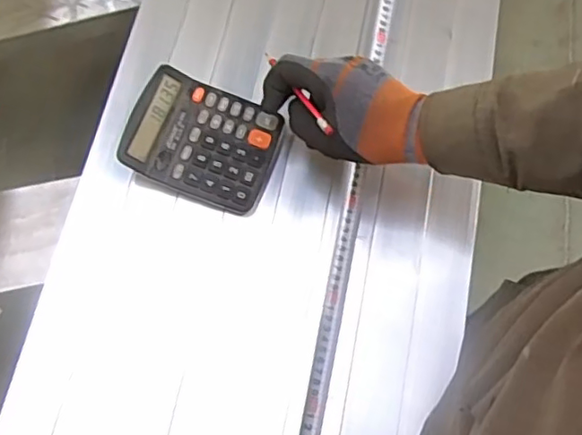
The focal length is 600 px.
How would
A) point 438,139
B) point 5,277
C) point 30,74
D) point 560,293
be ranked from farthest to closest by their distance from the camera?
point 30,74 > point 5,277 > point 438,139 > point 560,293

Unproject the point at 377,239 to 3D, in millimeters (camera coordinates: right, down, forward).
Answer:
(93, 23, 639)

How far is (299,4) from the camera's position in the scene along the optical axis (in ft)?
2.25

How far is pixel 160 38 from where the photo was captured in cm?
69.3

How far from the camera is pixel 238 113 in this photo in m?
0.62

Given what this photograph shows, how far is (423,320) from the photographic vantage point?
24.66 inches

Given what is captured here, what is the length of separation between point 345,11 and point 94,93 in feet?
2.97

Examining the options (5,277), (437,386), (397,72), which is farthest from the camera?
(5,277)

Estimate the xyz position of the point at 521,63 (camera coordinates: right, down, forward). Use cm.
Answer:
(59.0, -39.6, 153.2)

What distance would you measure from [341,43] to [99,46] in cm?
84.3

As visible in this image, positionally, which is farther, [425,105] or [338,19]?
[338,19]

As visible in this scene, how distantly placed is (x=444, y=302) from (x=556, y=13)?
1236mm

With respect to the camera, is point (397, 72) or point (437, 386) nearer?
point (437, 386)

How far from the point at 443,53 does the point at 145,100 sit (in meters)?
0.33

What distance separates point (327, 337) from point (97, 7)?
68.8cm

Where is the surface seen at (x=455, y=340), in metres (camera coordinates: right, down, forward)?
(0.168, 0.126, 0.617)

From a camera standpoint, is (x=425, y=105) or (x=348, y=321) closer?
(x=425, y=105)

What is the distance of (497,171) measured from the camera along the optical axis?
479 millimetres

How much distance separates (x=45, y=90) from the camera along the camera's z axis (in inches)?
54.66

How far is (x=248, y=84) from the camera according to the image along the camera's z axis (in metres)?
0.65

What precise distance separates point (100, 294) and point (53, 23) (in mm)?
517

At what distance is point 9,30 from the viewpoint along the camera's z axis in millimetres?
938

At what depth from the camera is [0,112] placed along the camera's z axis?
139.5 cm
